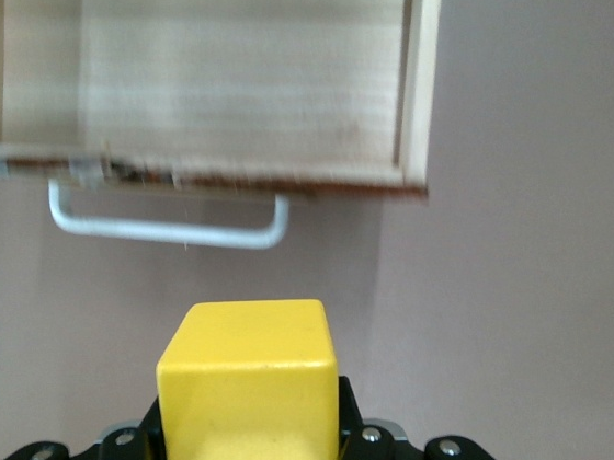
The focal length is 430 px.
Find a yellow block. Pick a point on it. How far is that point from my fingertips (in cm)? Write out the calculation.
Where the fingertips would meet: at (258, 395), depth ≈ 16.4 cm
Yellow block: at (248, 368), depth ≈ 11.7 cm
Forward = object depth - fingertip depth = 11.7 - 16.4 = -4.7 cm
Right of the fingertips ≈ 0.0 cm
Down from the fingertips ≈ -2.5 cm
Distance = sqrt(forward^2 + right^2 + down^2) = sqrt((-4.7)^2 + 0.0^2 + (-2.5)^2) = 5.3 cm
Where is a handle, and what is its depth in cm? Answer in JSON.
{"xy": [88, 226], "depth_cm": 28.8}
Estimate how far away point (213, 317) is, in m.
0.151
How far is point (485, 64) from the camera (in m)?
0.382
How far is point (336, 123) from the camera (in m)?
0.288
